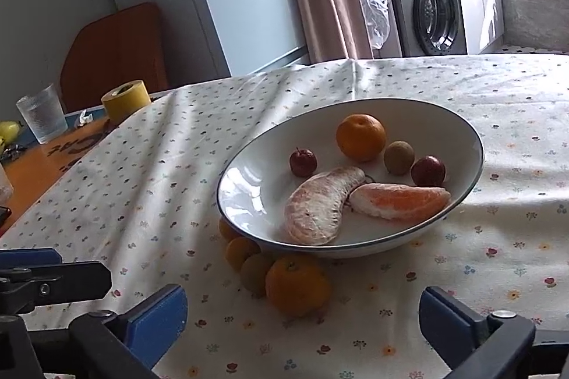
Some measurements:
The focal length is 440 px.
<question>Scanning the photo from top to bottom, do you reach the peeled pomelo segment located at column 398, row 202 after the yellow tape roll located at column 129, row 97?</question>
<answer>Yes</answer>
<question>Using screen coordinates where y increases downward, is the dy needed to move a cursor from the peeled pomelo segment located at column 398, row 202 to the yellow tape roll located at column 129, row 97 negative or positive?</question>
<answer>Negative</answer>
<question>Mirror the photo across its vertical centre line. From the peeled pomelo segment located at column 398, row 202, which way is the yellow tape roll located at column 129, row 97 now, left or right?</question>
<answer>Right</answer>
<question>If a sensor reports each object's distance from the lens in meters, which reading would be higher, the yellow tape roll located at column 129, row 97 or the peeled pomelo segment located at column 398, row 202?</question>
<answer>The yellow tape roll</answer>
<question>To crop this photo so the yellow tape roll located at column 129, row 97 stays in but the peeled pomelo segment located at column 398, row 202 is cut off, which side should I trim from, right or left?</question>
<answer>Right</answer>
